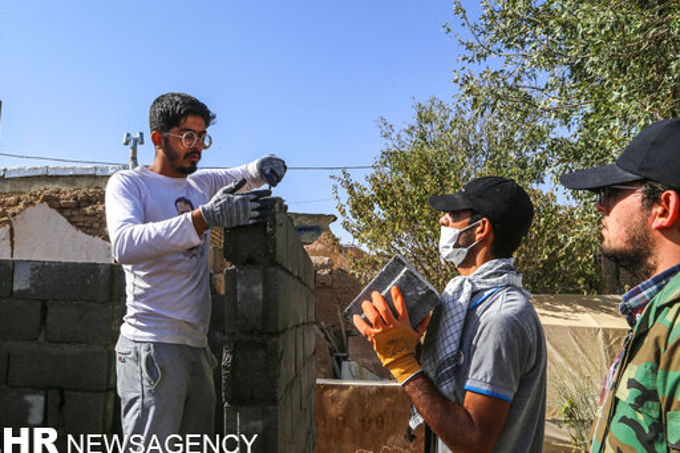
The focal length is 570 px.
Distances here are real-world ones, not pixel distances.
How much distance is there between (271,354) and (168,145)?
1.12 m

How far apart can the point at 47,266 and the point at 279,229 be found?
231 cm

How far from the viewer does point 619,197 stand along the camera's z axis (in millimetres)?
1530

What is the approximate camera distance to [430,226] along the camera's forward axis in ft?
31.7

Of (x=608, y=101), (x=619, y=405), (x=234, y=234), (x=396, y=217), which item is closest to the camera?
(x=619, y=405)

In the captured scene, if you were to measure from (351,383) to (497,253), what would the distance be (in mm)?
5193

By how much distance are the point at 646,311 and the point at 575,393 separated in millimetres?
6408

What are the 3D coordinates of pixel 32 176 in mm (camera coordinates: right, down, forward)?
(-5310, -870, 9750)

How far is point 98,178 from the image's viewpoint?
968cm

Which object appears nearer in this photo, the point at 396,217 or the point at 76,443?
the point at 76,443

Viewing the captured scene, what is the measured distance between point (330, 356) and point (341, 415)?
3.14 m

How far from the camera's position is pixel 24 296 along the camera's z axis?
388 centimetres

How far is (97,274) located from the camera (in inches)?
153

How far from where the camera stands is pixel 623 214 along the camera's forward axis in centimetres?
150

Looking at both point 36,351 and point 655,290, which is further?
point 36,351

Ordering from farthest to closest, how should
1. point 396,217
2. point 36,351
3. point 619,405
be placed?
point 396,217
point 36,351
point 619,405

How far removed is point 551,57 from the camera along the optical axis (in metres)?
10.0

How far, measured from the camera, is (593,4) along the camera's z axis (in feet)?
29.7

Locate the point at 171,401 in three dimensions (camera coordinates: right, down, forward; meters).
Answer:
(-0.72, 0.76, 2.43)

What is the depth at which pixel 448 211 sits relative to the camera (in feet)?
6.78

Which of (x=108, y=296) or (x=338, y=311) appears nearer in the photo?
(x=108, y=296)

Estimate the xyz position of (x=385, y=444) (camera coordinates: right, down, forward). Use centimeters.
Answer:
(54, 255, 667)

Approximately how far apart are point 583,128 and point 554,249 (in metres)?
2.17
